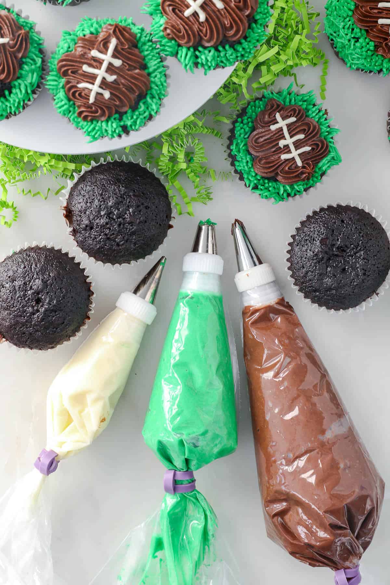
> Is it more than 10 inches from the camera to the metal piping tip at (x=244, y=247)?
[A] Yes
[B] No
[A]
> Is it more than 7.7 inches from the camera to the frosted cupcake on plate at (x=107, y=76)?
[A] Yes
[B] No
[A]
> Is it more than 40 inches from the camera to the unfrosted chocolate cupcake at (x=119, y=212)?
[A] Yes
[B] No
[B]
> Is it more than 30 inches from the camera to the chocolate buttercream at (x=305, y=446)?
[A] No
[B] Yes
[A]
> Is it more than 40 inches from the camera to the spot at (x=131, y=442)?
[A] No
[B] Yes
[A]
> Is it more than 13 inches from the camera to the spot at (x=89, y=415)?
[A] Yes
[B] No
[A]
